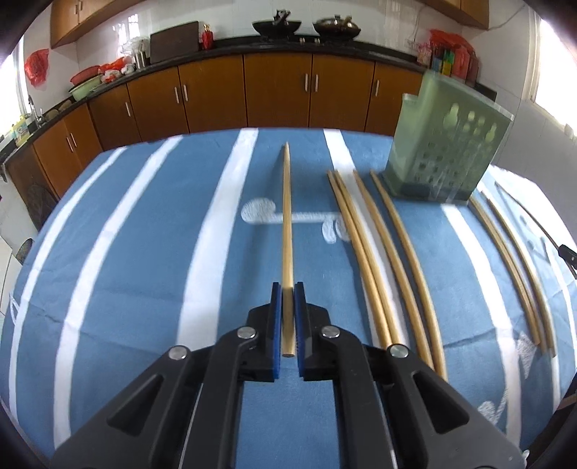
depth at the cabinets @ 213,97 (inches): 41.6
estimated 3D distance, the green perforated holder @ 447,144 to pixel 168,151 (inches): 14.5
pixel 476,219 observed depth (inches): 8.3
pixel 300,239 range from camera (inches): 7.3
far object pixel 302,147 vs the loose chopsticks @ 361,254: pixel 302,147
